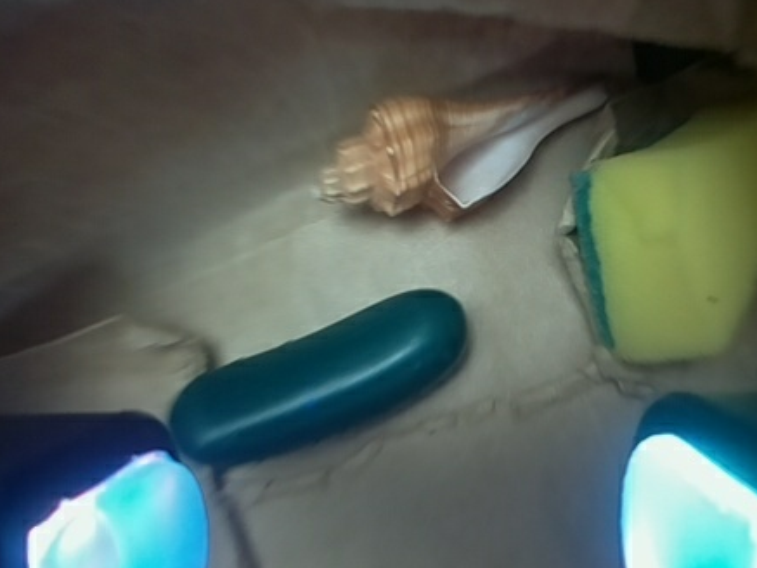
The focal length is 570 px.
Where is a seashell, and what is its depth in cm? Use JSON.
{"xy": [435, 154], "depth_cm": 13.5}
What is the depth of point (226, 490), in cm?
14.4
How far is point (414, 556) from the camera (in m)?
0.140
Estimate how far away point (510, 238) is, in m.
0.153
